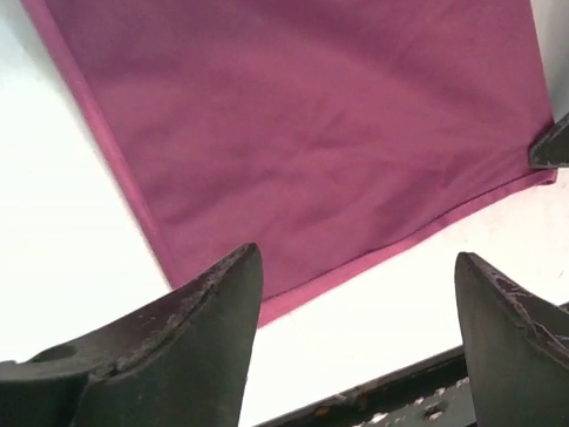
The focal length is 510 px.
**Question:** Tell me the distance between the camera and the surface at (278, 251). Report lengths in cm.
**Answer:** about 28.6 cm

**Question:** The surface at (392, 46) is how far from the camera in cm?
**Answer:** about 27.1 cm

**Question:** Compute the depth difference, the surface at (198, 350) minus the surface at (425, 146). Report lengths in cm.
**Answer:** about -19.5 cm

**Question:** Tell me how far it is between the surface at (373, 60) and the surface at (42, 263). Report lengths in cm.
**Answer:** about 19.6 cm

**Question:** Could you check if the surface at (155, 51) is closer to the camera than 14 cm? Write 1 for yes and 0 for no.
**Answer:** 0

